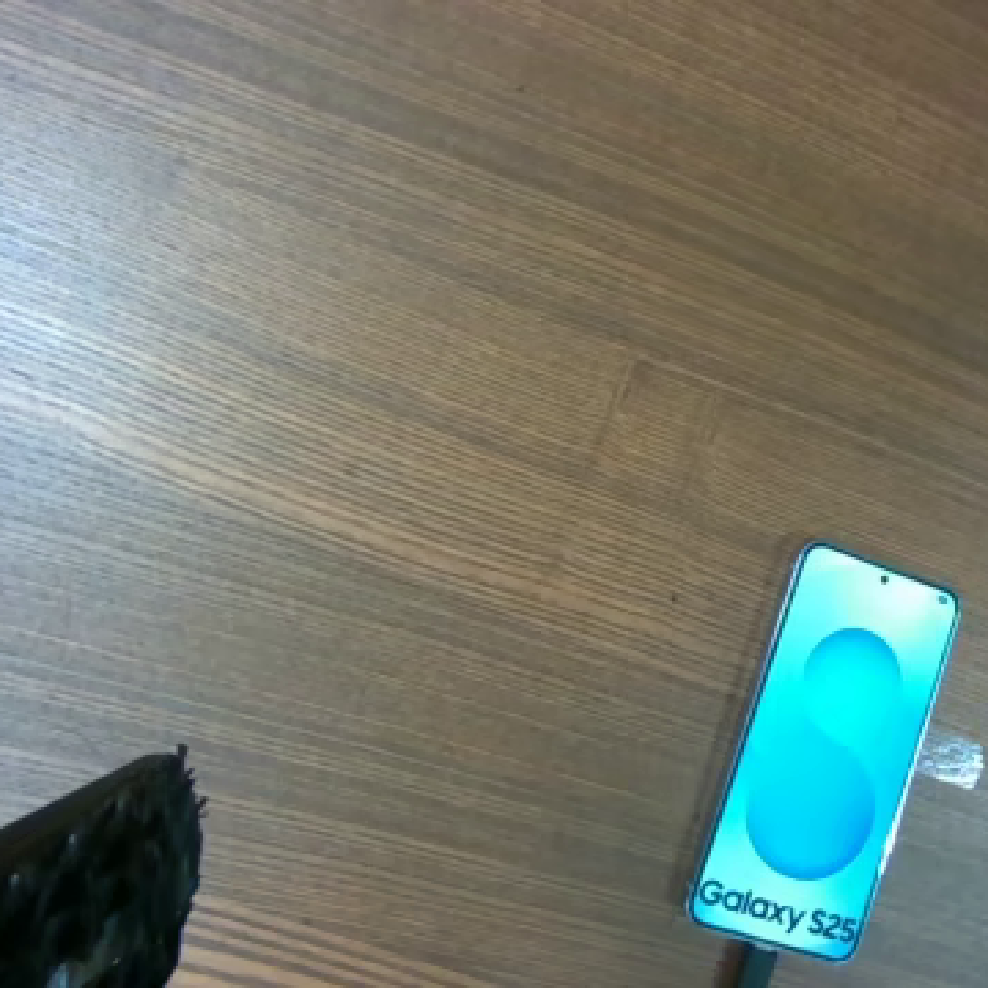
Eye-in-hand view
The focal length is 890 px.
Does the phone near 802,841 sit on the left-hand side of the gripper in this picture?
no
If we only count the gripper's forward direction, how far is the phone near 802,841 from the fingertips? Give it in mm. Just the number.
168
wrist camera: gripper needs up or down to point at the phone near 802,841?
down
